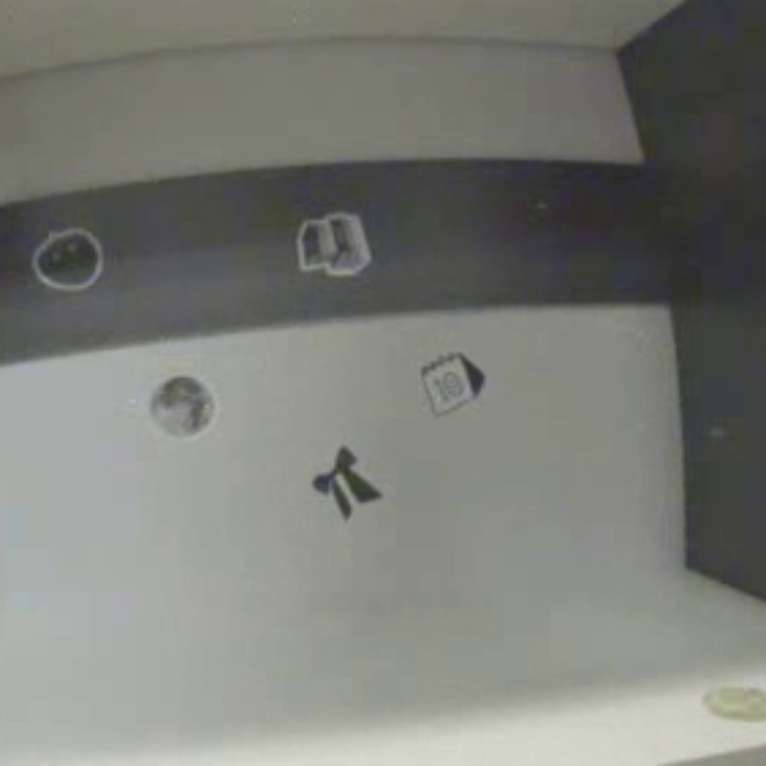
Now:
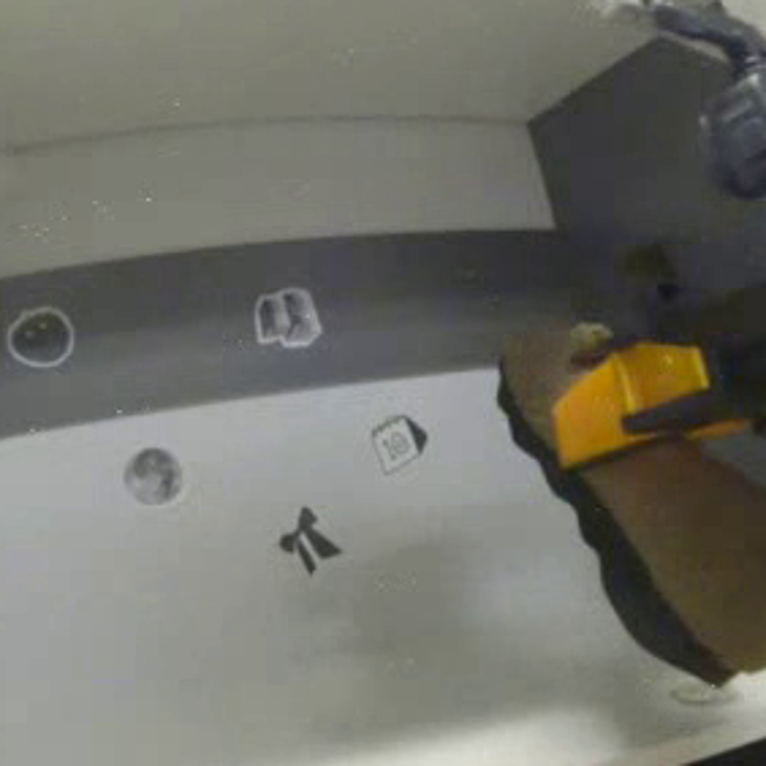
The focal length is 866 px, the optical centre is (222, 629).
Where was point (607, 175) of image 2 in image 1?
[694, 106]
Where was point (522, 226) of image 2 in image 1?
[603, 158]
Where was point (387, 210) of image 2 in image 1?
[452, 133]
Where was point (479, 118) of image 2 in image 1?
[557, 43]
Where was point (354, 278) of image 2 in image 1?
[409, 205]
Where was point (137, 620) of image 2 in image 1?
[160, 561]
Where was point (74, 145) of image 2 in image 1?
[113, 64]
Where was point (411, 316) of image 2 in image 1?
[471, 247]
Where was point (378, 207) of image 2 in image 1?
[443, 130]
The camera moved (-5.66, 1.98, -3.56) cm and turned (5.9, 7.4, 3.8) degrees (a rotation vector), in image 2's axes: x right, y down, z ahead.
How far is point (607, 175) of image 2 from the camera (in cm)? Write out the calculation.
Match in image 1: (694, 106)
Lens distortion: too large to triangulate
Depth ≈ 49.7 cm
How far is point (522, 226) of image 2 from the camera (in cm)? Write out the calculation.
Match in image 1: (603, 158)
Lens distortion: too large to triangulate
Depth ≈ 57.5 cm
